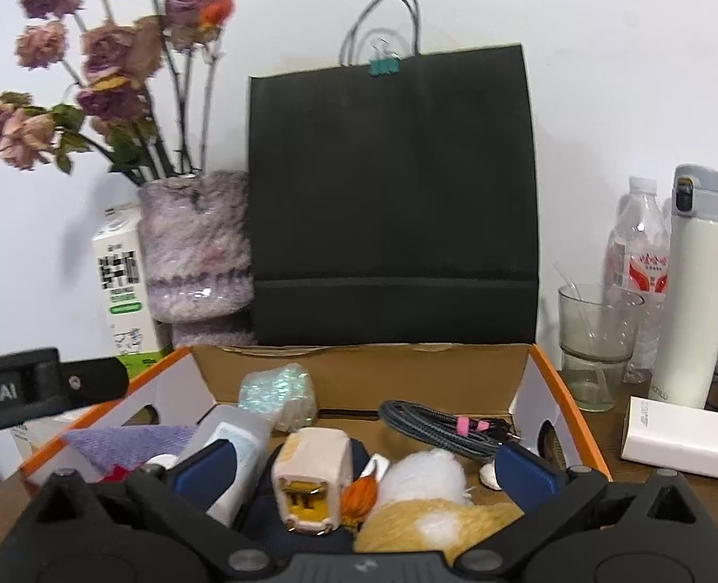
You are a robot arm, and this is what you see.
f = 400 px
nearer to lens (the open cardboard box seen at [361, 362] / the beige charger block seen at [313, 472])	the beige charger block
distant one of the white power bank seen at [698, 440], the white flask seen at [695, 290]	the white flask
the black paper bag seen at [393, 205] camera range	0.33 meters
